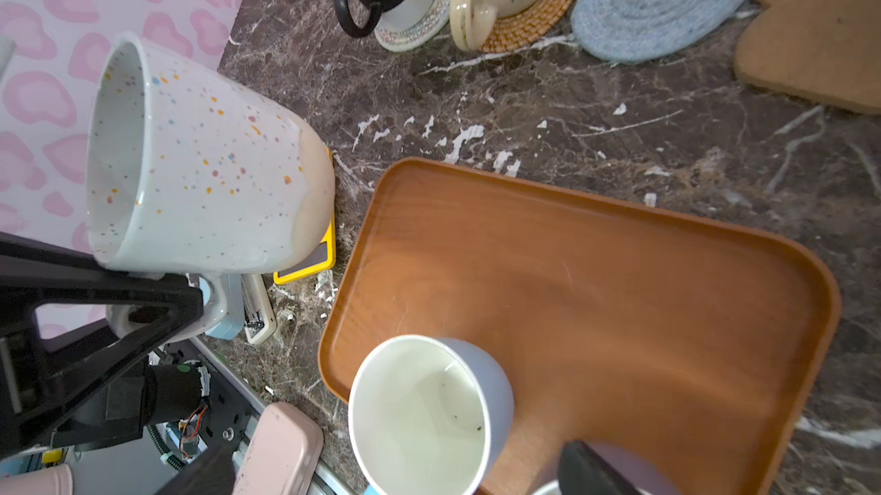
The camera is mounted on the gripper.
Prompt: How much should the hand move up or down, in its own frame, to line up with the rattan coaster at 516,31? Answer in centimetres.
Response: 12.6 centimeters up.

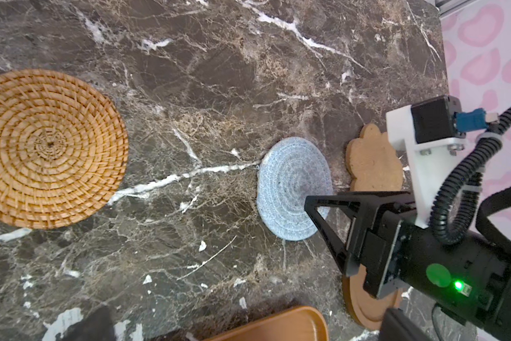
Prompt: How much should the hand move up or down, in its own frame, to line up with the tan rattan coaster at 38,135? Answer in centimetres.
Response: 1.7 centimeters up.

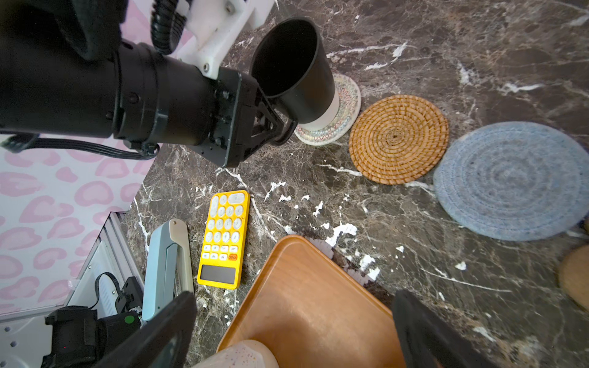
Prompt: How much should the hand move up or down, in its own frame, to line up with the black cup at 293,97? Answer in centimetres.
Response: 6.6 centimeters up.

